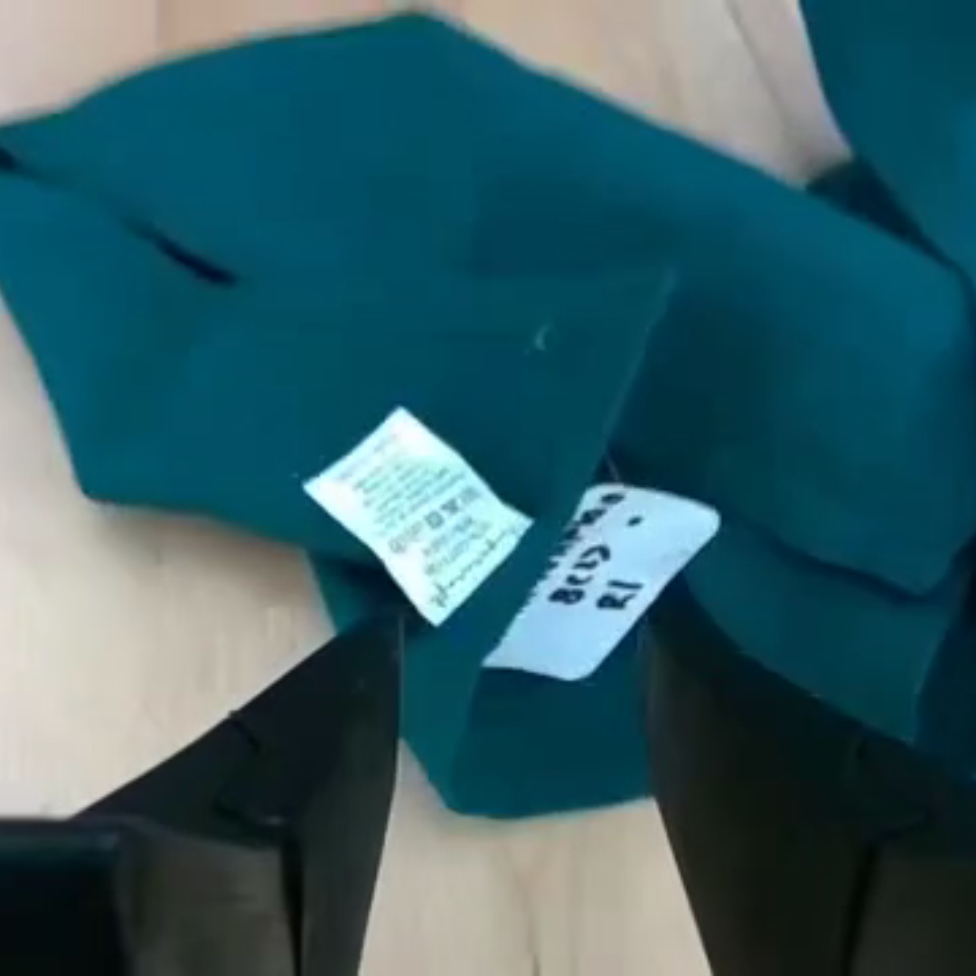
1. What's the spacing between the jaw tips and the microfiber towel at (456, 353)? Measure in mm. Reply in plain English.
The gap between the jaw tips and the microfiber towel at (456, 353) is about 107 mm.
